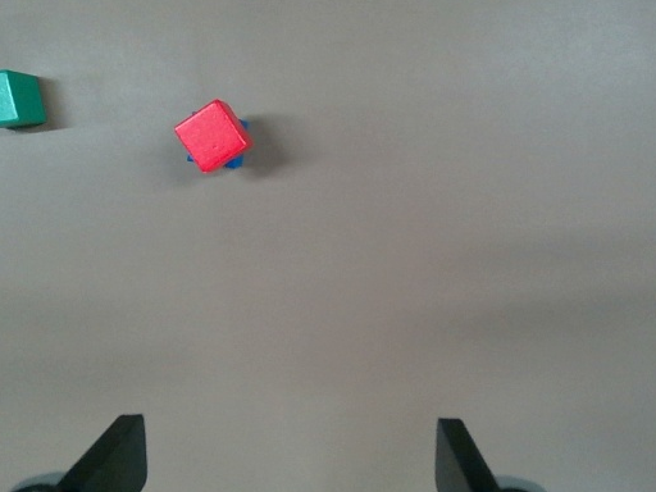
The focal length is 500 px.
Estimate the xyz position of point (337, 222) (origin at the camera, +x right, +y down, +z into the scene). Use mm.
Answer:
(11, -27, 561)

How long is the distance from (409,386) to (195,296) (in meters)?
0.278

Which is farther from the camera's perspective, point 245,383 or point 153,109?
point 245,383

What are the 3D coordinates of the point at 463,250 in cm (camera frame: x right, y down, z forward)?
(15.4, 0.5, 56.6)

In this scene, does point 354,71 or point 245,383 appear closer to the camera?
point 354,71

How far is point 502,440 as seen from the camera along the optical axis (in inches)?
24.14

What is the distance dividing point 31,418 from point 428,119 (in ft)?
1.965

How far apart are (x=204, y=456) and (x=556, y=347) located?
45.4 cm

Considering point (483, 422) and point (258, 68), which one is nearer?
point (258, 68)

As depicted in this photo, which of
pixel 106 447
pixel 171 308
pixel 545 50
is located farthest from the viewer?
pixel 171 308

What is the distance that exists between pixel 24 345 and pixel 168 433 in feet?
0.667

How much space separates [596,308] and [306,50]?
442mm

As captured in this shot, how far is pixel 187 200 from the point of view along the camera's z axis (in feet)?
1.827

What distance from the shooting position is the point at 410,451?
0.617 metres

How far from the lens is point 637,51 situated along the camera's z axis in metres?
0.522

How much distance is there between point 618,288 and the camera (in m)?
0.573

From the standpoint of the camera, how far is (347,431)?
0.612 meters

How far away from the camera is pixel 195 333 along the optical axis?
0.588 m

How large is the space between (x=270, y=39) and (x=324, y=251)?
0.774 ft

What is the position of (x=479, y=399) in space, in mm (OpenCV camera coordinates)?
(186, 187, 602)

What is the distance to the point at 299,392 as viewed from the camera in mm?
602

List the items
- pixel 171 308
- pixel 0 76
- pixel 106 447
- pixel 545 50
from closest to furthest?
1. pixel 106 447
2. pixel 0 76
3. pixel 545 50
4. pixel 171 308

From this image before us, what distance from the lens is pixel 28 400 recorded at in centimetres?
60.7
